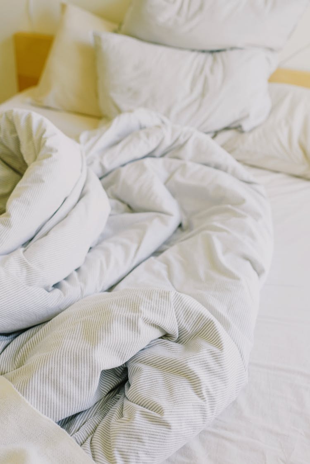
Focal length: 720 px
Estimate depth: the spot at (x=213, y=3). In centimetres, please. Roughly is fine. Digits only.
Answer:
259
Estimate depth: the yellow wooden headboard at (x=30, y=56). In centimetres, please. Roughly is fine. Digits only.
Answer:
328
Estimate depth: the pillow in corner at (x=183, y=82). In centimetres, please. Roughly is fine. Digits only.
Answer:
260
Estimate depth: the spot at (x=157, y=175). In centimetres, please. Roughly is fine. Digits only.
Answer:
225
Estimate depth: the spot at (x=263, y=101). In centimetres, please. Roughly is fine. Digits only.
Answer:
258
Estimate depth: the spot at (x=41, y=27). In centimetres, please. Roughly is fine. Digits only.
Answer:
325
